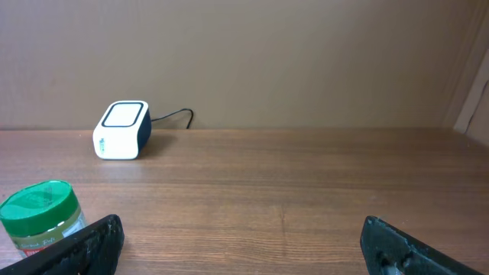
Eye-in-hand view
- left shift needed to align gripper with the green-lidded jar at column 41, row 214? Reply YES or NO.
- YES
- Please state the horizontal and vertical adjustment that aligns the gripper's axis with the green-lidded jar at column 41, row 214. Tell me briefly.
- You'd move 20.5 cm left and 10.4 cm down.
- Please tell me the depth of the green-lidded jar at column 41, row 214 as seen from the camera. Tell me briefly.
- 25.0 cm or so.
